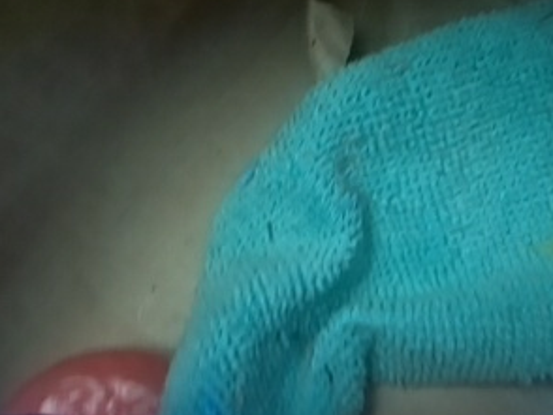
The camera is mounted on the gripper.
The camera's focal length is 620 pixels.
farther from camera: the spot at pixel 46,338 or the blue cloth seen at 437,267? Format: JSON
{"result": "spot at pixel 46,338"}
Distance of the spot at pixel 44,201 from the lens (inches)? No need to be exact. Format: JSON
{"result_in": 6}
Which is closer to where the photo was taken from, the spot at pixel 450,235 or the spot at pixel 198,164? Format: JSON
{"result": "spot at pixel 450,235"}
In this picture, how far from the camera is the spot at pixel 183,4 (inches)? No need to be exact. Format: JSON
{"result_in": 6}
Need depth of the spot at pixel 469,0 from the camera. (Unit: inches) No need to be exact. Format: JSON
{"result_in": 6}
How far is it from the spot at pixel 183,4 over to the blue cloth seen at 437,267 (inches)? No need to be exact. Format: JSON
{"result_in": 3}
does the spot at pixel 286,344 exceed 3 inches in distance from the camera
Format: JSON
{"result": true}
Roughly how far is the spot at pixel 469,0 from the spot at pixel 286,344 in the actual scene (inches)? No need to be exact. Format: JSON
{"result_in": 4}
